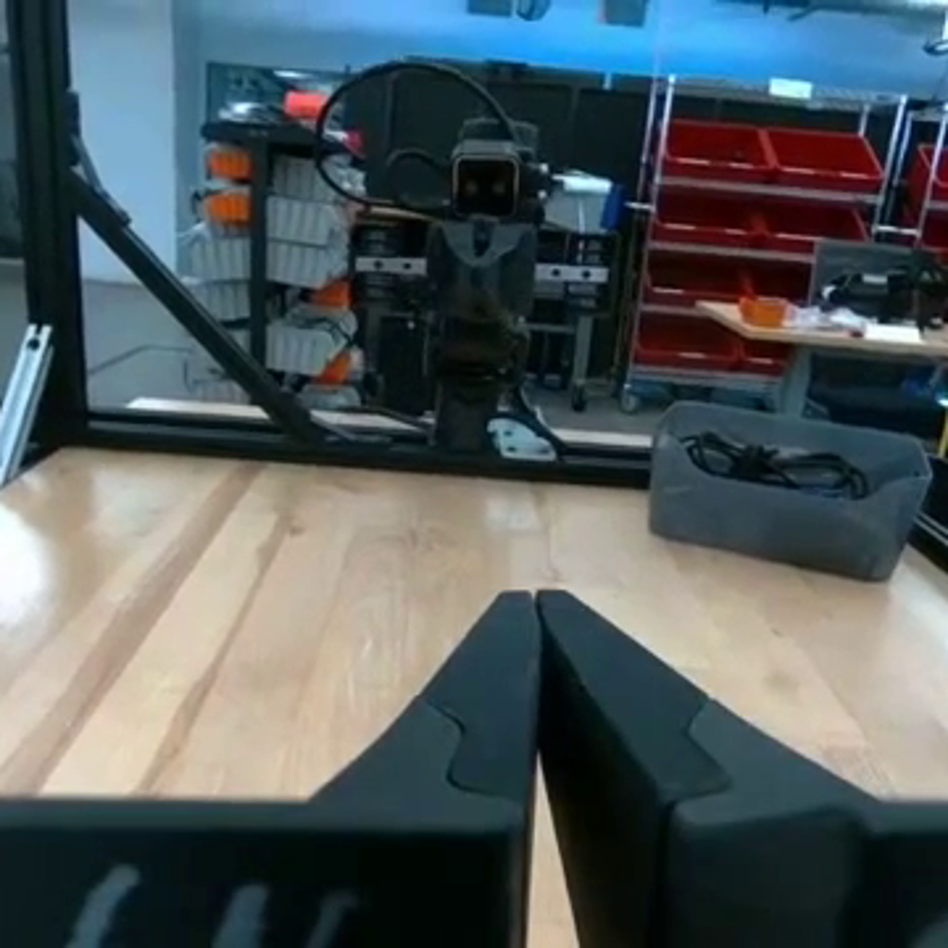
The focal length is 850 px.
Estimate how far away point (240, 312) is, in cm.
271.2
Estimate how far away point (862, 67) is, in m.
4.485
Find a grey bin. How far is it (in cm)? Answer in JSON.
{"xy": [838, 535], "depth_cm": 58.4}
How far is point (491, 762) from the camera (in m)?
0.063
